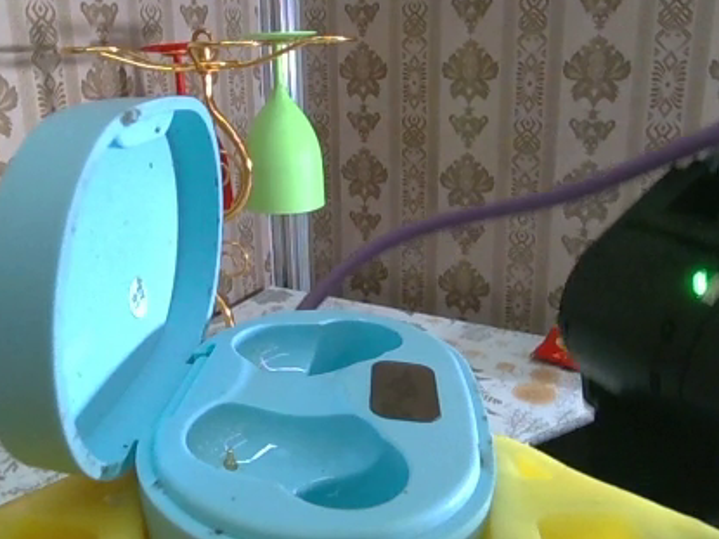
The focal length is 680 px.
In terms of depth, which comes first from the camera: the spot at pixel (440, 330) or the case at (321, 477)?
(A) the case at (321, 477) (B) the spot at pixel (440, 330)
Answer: A
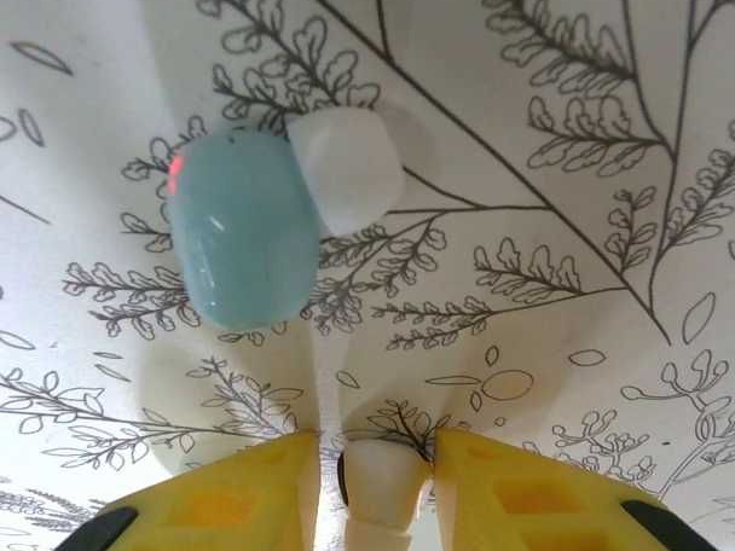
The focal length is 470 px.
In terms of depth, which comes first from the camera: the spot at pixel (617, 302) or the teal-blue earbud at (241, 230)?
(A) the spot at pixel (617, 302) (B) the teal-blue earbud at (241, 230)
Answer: B
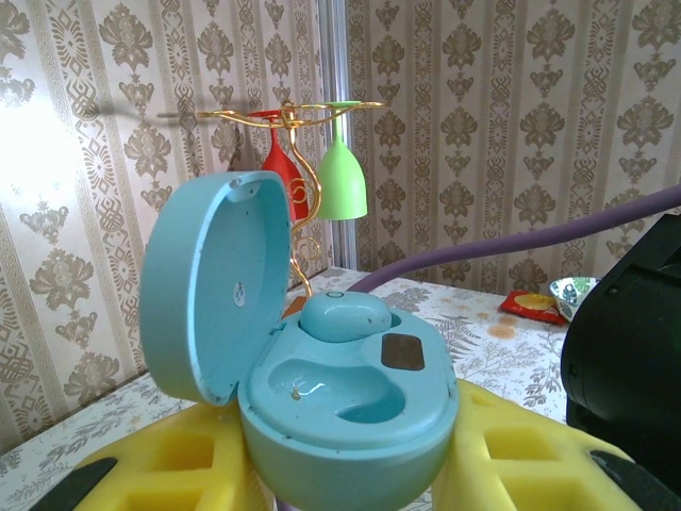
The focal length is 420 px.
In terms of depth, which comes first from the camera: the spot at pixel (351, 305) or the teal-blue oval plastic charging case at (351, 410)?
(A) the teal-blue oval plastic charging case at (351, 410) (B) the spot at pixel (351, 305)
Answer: A
